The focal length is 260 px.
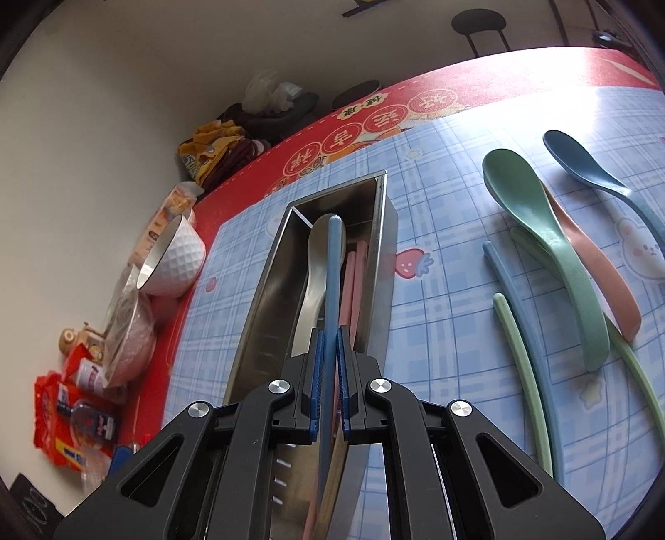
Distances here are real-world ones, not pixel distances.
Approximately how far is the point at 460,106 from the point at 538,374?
292mm

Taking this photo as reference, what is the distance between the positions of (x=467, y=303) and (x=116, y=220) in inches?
33.89

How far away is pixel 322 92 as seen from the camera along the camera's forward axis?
93.3 cm

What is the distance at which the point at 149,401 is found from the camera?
0.29 meters

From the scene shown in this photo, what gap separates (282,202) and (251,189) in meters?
0.14

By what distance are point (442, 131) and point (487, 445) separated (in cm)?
27.4

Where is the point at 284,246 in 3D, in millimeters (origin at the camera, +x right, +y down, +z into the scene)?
(-35, -23, 204)

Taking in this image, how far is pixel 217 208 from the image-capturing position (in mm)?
493

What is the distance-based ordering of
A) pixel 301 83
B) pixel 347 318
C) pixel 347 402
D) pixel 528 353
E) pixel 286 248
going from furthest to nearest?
pixel 301 83 > pixel 286 248 > pixel 347 318 > pixel 528 353 > pixel 347 402

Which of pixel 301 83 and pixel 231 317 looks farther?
pixel 301 83

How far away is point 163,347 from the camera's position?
33.8cm

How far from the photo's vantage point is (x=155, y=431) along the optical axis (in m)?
0.24

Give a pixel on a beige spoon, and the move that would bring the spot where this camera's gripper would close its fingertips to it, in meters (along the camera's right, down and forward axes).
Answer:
(315, 266), offset (-0.011, -0.044, 0.073)

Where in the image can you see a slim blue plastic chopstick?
[332, 283]

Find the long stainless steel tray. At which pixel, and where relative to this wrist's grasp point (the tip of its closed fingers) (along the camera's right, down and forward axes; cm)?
(266, 299), offset (-4.6, -1.9, 5.3)

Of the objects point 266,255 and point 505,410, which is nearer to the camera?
point 505,410

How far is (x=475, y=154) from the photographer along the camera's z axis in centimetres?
18.1

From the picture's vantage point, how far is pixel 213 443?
6.1 cm

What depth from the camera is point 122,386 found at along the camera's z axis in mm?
334

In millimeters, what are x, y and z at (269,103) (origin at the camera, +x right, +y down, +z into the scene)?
(-223, -666, 809)
